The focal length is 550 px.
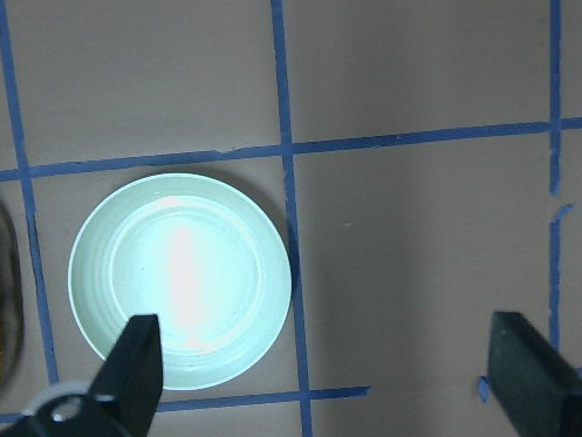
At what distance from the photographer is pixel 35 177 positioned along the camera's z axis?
48.6 centimetres

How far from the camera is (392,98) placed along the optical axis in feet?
1.570

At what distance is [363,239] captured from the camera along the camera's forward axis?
0.502m

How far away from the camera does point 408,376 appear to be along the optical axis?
0.528 metres

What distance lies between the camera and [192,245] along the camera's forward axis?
19.45 inches

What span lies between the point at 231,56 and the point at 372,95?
128 millimetres

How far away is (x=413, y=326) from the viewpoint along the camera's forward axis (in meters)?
0.519

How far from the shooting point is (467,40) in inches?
18.52

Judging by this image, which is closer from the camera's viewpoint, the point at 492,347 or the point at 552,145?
the point at 492,347

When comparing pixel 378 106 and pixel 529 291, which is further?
pixel 529 291

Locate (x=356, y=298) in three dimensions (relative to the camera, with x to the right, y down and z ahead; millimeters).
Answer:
(61, 74, 512)

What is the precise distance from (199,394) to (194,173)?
0.211 metres

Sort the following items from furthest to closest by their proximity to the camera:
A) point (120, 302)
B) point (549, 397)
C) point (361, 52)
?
point (120, 302) → point (361, 52) → point (549, 397)

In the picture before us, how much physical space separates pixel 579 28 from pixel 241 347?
410mm

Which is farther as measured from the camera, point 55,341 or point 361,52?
point 55,341

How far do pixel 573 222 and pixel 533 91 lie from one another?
0.125 metres

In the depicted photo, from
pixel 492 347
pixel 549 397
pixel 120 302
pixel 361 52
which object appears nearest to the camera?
pixel 549 397

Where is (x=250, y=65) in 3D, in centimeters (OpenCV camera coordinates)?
(-3.6, -13.3, 47.1)

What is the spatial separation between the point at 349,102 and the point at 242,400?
0.973ft

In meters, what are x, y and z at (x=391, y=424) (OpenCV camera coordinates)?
(0.097, 0.198, 0.538)

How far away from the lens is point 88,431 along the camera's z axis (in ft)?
0.311

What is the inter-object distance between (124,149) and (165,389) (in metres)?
0.229

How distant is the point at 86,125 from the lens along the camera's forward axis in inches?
18.82
